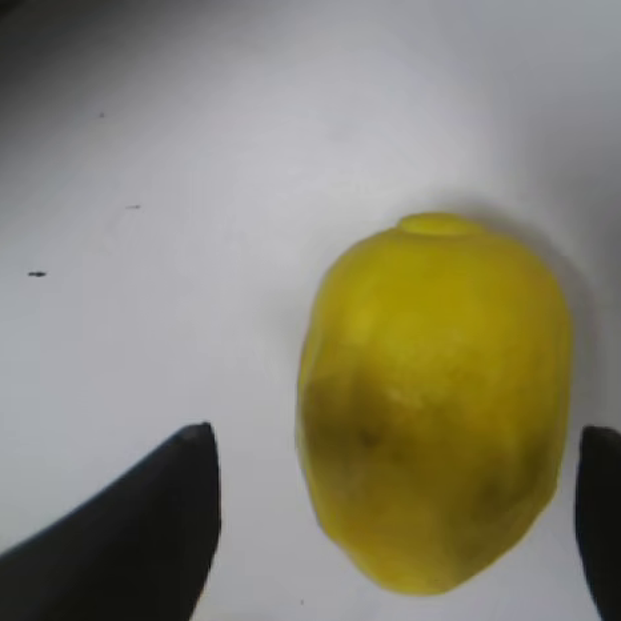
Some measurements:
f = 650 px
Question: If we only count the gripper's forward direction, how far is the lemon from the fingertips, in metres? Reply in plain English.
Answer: About 0.006 metres along the axis.

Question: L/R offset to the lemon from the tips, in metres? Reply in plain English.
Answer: 0.008 metres right, more or less.

